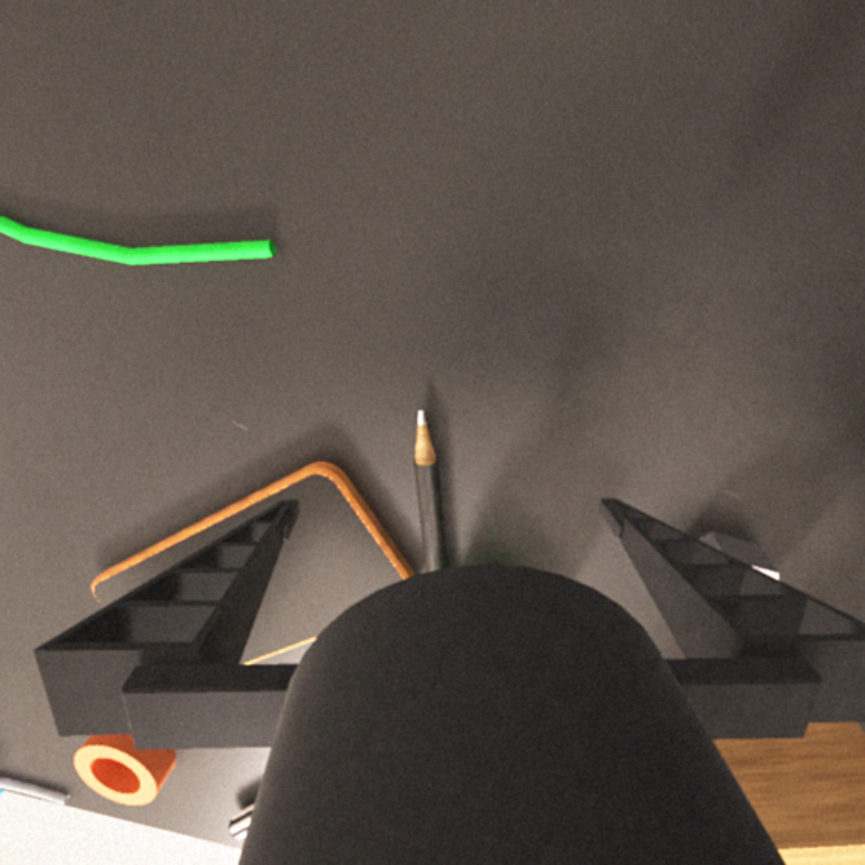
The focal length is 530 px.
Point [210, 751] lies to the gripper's left.
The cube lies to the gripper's right.
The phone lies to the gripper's left.
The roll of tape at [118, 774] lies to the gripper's left.
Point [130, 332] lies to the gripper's left.
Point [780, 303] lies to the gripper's right.
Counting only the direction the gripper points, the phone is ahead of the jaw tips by 5.6 cm.
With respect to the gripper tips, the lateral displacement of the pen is 0.5 cm to the left.
